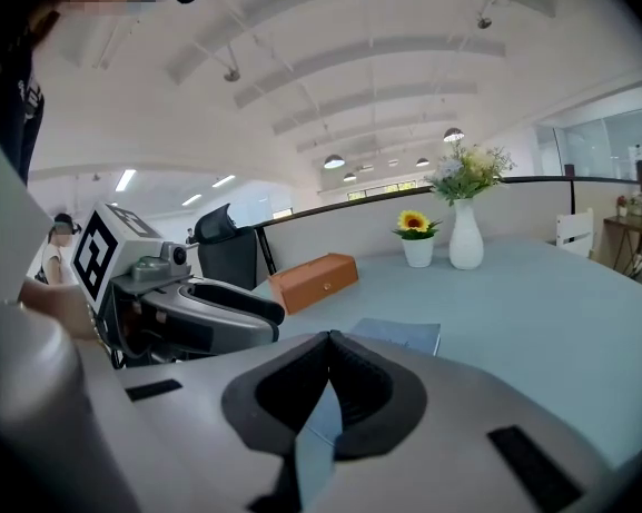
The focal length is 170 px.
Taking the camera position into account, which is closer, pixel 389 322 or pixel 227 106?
pixel 389 322

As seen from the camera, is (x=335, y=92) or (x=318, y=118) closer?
(x=335, y=92)

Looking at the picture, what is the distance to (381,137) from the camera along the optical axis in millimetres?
4337

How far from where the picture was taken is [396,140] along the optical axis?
4545 mm

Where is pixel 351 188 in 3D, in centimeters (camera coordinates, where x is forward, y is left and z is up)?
(563.8, -105.6, 242.2)

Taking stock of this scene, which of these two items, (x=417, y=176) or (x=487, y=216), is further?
(x=417, y=176)

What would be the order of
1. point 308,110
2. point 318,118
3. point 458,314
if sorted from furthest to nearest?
1. point 318,118
2. point 308,110
3. point 458,314

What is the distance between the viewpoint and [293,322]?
1.252 ft

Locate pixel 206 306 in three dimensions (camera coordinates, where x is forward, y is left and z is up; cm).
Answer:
(10.5, 8.1, -3.6)

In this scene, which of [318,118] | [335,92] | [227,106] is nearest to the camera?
[227,106]

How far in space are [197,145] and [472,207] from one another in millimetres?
3491

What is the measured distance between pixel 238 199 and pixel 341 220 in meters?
5.458

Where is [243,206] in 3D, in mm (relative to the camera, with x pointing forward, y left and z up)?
(5135, 2567, 1618)

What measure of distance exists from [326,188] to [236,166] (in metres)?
3.444

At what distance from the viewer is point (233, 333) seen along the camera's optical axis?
0.329 ft

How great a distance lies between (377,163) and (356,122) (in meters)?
1.823

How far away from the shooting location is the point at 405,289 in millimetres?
391

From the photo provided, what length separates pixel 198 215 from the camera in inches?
192.28

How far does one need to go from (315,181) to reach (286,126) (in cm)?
221.5

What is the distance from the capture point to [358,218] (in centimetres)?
69.8

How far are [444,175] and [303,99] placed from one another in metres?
4.011

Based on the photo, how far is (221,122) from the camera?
2429mm

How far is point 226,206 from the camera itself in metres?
0.733
